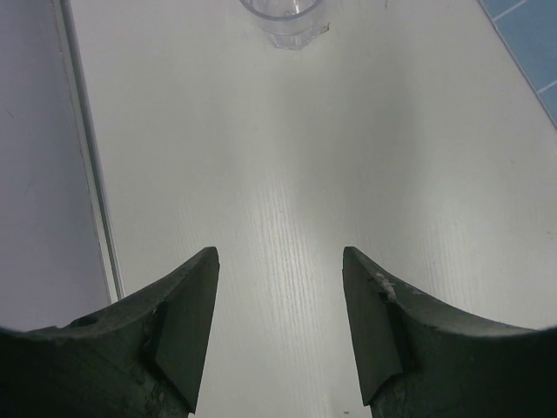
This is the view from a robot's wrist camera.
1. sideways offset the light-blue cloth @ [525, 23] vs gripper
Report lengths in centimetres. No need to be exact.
24cm to the right
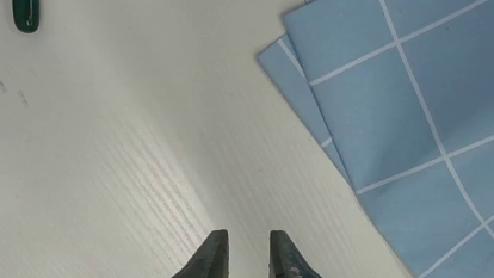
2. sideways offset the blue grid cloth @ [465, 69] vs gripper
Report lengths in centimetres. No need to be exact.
15cm to the right
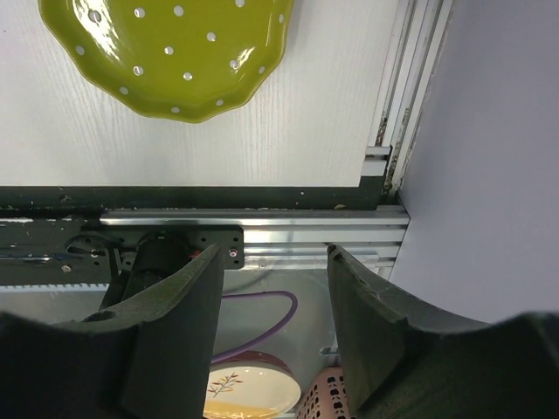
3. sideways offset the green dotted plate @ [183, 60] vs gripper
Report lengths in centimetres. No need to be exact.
8cm to the left
